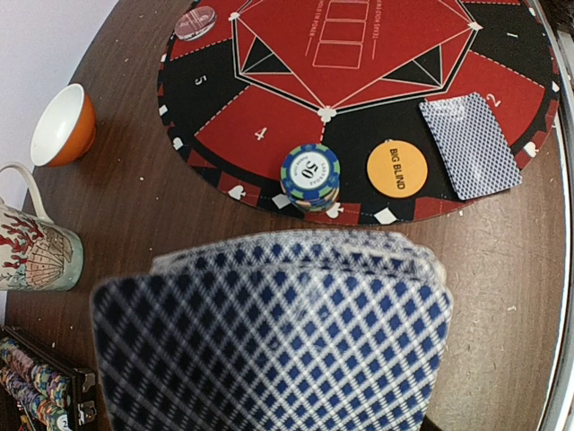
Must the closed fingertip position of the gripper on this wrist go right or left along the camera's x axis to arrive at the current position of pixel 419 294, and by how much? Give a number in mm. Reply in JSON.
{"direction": "right", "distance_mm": 19}

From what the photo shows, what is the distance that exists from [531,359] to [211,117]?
36.2 cm

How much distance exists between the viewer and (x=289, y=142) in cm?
25.5

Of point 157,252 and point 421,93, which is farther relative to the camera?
point 157,252

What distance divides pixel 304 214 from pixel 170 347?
0.648ft

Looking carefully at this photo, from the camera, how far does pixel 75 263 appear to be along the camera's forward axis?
10.93 inches

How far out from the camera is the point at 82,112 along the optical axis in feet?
0.905

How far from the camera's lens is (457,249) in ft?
0.674

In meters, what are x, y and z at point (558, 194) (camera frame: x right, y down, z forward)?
(0.226, -0.026, 0.191)

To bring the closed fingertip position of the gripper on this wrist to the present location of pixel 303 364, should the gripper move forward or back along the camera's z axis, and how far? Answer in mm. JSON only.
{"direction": "back", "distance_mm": 46}

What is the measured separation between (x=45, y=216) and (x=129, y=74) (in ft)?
0.730

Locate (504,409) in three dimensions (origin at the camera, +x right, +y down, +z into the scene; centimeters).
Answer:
(16.5, 14.6, 16.7)

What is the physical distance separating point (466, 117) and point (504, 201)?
0.077 meters

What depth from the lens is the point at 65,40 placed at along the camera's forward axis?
0.365 meters

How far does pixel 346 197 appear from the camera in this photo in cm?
23.2

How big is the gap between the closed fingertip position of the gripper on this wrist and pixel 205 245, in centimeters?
18.3

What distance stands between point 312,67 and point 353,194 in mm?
138

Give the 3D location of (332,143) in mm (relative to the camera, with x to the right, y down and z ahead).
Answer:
(31, -68, 245)

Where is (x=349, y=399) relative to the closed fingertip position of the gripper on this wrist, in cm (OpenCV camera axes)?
(0.9, -2.1, -4.6)

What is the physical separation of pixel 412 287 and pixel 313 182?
0.504 ft

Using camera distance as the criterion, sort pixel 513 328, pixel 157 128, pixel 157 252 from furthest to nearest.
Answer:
pixel 157 128 → pixel 157 252 → pixel 513 328

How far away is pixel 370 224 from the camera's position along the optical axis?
0.734ft

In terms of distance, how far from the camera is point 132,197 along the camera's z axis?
0.288 m

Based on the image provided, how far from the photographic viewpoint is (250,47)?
29.4 centimetres

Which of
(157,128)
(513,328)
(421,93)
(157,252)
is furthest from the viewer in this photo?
(157,128)

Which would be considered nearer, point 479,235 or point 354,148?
point 479,235

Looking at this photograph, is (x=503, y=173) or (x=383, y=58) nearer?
(x=503, y=173)
